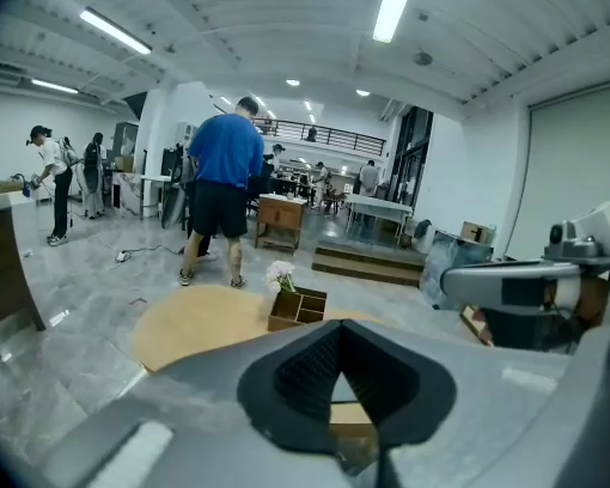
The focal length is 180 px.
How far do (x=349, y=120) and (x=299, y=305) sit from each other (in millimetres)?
6810

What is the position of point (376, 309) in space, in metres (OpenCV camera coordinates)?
(0.658, 0.633, 1.590)

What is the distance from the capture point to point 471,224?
1.640 meters

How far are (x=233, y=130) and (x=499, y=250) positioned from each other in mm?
2704

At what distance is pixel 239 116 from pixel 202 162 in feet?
1.483

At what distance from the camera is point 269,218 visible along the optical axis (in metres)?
2.415

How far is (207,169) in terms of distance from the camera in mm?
1236

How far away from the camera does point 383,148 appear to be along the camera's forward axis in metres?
5.449

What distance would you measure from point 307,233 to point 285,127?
4914 millimetres

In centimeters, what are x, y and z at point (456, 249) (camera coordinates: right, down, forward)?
(143.7, 8.0, 137.4)

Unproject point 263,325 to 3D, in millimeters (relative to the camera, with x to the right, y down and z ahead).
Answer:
(-160, 310, 665)

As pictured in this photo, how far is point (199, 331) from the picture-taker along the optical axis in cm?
57.6

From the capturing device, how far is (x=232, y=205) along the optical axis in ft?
4.550

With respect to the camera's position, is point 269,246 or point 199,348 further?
point 269,246

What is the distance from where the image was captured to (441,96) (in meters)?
1.646

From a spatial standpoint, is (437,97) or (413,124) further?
(413,124)

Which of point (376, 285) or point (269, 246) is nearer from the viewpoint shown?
point (376, 285)

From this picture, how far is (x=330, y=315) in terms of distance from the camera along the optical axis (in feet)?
2.532

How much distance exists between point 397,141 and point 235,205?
617.9 centimetres

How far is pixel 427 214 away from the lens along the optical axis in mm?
2868

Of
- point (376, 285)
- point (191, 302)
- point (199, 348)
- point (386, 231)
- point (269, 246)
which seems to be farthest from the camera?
point (386, 231)

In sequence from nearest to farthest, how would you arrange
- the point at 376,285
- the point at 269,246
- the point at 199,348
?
the point at 199,348
the point at 376,285
the point at 269,246

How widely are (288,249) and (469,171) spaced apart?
2853mm
